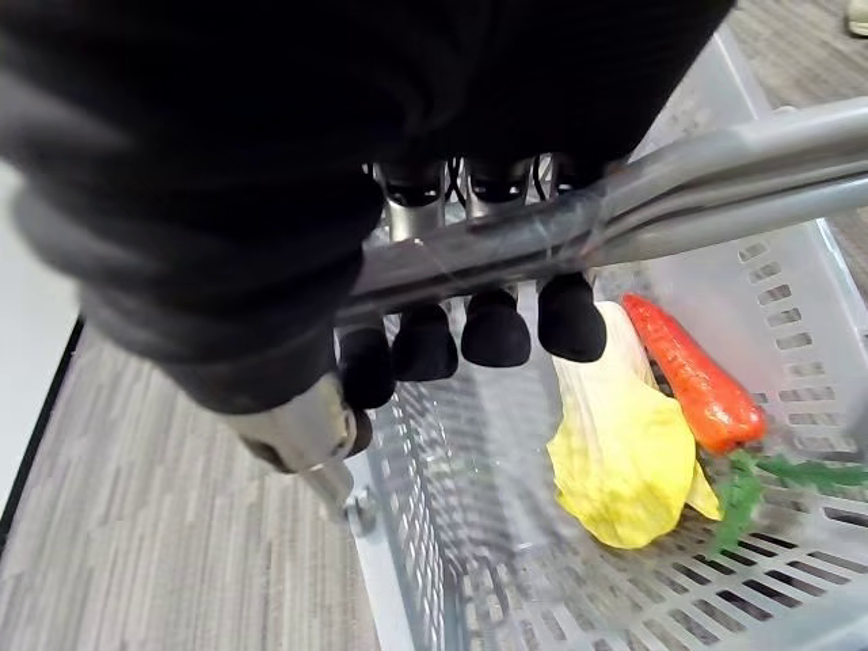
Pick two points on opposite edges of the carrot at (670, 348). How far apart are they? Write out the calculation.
Physical size ≈ 14.1 cm
Edges: (629, 294), (741, 442)
Apparent size = √((741 − 629)² + (442 − 294)²) = 186 px
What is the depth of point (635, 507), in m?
0.271
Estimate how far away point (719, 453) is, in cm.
27.7
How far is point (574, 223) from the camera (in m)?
0.090
